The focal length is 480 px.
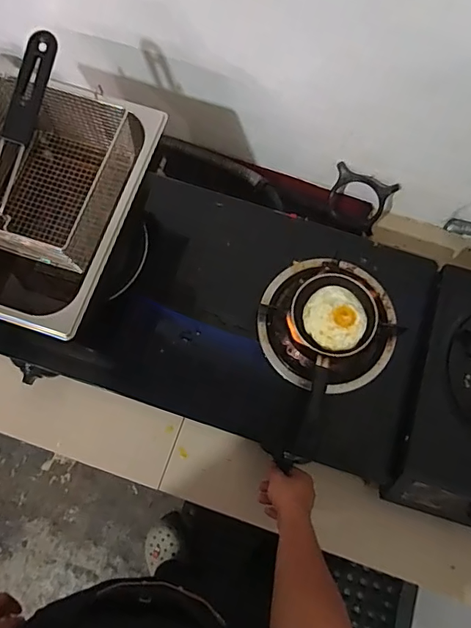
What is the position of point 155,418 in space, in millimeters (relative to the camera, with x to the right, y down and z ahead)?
(-133, 174, 789)

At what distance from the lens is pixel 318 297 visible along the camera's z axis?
716mm

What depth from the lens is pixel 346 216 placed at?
88.7 cm

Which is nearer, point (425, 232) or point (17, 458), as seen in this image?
point (425, 232)

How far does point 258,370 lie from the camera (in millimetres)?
730

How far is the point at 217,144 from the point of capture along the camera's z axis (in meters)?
0.890

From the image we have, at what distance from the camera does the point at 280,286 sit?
0.769m

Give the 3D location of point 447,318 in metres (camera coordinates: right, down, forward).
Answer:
(0.320, 0.007, 0.726)

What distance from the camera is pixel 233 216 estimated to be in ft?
2.726

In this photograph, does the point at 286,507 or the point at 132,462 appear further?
the point at 132,462

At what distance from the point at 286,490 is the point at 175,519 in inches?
30.03

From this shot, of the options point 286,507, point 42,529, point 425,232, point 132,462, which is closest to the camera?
point 286,507

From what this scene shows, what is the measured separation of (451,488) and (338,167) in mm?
539

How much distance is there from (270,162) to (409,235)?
28.8cm

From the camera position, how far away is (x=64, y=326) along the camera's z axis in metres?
0.550

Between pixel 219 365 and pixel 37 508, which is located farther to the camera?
pixel 37 508

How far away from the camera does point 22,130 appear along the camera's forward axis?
22.33 inches

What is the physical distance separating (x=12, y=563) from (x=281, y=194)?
117.0 centimetres

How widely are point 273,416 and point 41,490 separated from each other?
904 millimetres

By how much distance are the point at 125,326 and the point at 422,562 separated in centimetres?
60.7

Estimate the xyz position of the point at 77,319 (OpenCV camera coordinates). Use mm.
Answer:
(-184, 7, 556)

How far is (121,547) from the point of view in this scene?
127.2 centimetres

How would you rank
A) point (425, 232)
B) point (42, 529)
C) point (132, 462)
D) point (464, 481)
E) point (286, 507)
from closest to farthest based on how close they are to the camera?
point (286, 507)
point (464, 481)
point (132, 462)
point (425, 232)
point (42, 529)
